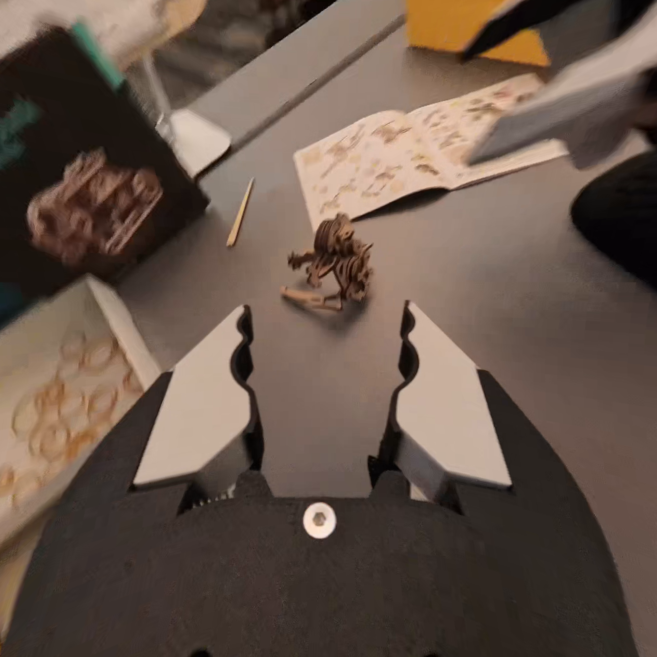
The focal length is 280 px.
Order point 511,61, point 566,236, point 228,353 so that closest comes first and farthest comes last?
point 228,353 → point 566,236 → point 511,61

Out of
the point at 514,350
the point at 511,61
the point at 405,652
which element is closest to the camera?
the point at 405,652

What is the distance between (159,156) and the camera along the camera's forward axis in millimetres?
273

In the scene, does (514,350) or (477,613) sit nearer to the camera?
(477,613)

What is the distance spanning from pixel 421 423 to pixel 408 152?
0.32 meters

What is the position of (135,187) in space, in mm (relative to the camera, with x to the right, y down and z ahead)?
(-191, -140, 274)

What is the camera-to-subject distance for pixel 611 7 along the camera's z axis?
5.70 inches

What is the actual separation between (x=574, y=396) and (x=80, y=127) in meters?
0.43

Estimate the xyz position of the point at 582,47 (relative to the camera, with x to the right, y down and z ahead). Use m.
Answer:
(0.149, -0.165, 0.162)

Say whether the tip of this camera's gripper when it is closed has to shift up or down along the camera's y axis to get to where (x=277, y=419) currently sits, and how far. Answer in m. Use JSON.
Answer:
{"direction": "down", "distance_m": 0.089}

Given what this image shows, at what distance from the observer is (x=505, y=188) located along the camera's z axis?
27.8cm

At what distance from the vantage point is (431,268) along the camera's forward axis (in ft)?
0.84

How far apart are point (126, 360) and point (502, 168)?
1.403 feet

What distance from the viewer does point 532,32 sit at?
314 millimetres

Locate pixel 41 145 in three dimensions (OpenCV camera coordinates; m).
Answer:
(-0.222, -0.141, 0.213)

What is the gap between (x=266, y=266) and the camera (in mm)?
292

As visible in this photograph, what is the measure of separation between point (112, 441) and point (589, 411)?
26.7 cm

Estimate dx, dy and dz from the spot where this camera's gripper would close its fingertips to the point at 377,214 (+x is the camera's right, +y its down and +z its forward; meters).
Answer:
(0.053, -0.107, 0.140)

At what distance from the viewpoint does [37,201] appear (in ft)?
0.75

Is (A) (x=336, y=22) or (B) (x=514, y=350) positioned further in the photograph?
(A) (x=336, y=22)

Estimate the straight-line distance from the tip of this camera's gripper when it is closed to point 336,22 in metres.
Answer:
0.61

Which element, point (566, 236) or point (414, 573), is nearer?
point (414, 573)

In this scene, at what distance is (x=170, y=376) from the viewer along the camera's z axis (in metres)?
0.09

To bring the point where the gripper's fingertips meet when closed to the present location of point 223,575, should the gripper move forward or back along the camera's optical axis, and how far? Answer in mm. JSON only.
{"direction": "back", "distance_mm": 109}

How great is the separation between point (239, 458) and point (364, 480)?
158 millimetres

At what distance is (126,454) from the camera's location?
0.07 meters

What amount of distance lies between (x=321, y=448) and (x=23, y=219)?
0.31 metres
